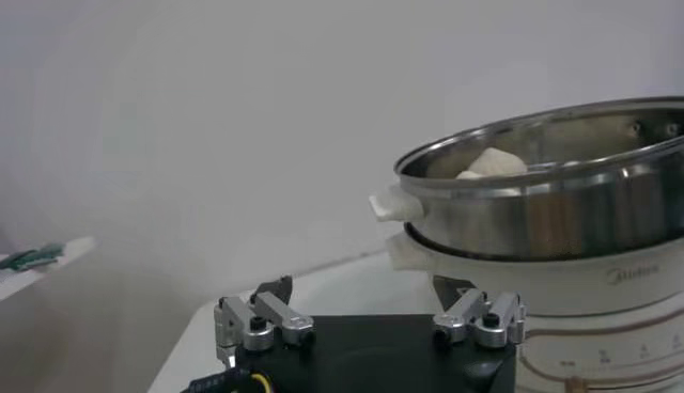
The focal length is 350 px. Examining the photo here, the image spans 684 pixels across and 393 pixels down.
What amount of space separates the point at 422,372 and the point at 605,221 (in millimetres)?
196

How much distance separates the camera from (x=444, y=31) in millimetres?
631

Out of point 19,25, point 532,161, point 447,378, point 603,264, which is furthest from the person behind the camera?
point 19,25

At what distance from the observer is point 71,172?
2.089ft

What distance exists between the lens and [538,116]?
47.0cm

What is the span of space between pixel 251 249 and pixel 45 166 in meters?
0.40

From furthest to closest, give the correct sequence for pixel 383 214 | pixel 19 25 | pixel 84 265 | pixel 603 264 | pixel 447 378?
1. pixel 84 265
2. pixel 19 25
3. pixel 383 214
4. pixel 603 264
5. pixel 447 378

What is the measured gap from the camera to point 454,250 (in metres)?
0.32

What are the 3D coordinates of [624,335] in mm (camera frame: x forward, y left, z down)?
(271, -218, 106)

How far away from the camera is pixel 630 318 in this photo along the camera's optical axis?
0.27 metres

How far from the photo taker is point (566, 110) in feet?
1.49

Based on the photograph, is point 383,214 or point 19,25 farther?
point 19,25

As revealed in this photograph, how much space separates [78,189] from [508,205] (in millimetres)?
727

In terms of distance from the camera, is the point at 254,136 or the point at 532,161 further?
the point at 254,136

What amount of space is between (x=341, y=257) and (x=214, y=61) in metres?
0.44

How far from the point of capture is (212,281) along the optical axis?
0.71 m

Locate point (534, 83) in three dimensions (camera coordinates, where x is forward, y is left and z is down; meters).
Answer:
(0.674, -0.367, -0.224)

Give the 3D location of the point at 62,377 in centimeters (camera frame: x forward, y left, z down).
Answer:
(73.8, 60.0, 37.7)

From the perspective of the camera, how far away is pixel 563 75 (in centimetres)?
67.7

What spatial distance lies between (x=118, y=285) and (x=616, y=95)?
1.07 meters

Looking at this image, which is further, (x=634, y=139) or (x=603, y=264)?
(x=634, y=139)

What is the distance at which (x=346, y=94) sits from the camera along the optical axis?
644mm

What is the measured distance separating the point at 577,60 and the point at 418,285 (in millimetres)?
537
